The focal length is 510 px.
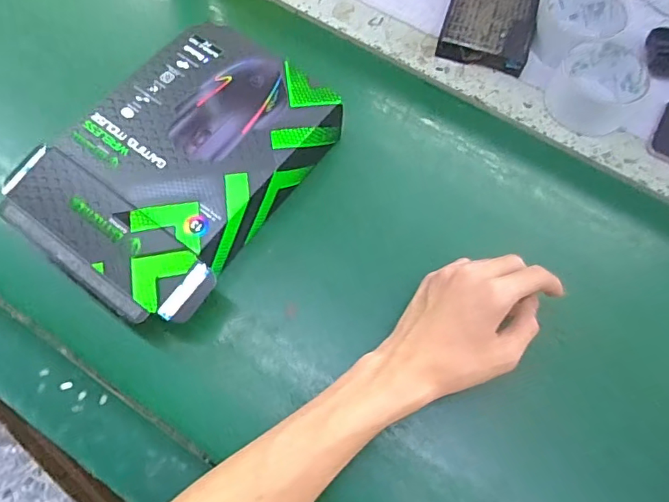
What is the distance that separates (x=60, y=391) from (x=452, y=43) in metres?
0.463

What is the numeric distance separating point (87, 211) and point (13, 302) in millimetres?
103

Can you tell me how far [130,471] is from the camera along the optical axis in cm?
36.6

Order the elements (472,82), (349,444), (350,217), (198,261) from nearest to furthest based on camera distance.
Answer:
(349,444)
(198,261)
(350,217)
(472,82)

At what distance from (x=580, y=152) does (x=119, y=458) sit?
0.472m

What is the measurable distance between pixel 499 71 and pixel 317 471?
413 millimetres

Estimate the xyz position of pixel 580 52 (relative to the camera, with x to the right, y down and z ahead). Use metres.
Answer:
(0.240, -0.193, 0.491)

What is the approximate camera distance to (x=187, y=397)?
15.41 inches

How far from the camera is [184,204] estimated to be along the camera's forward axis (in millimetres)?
392

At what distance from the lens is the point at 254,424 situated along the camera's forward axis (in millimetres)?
387

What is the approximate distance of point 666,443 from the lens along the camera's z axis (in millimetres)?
397

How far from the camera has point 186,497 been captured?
32.1 centimetres

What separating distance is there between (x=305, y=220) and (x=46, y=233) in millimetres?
205

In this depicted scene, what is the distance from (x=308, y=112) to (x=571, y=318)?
0.281 metres

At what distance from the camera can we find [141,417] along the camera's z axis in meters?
0.383

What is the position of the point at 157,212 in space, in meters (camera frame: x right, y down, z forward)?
(-0.135, -0.030, 0.390)

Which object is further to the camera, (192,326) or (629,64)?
(629,64)

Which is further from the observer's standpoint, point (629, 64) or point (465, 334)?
point (629, 64)

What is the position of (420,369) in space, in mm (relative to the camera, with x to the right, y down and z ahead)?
(58, 80, 346)

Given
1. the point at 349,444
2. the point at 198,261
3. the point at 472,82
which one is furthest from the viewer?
the point at 472,82

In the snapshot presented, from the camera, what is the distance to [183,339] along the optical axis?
406 millimetres

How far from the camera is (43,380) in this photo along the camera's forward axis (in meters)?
0.390

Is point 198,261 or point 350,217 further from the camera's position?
point 350,217
